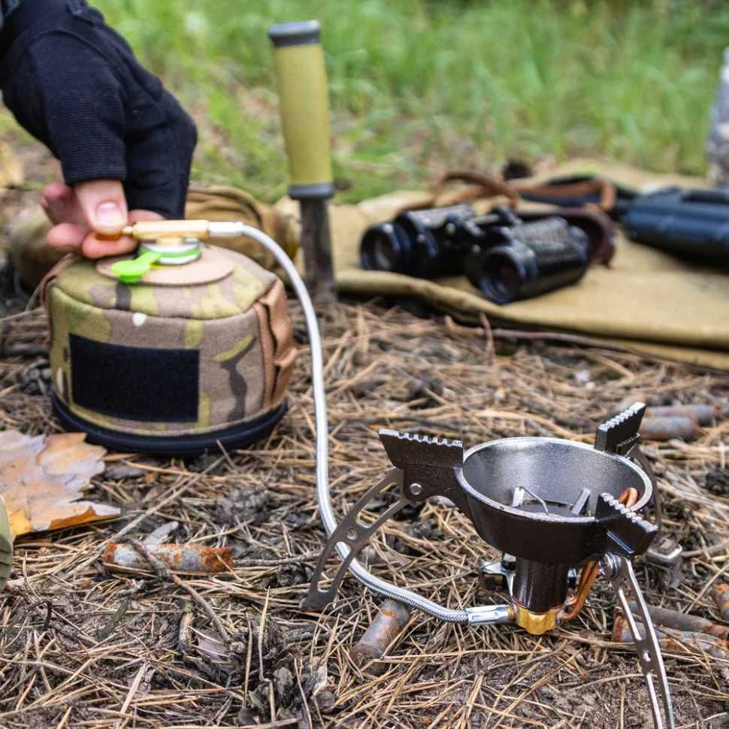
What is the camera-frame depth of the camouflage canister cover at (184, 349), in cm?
59.2
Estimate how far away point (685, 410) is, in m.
0.671
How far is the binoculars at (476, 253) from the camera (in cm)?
82.1
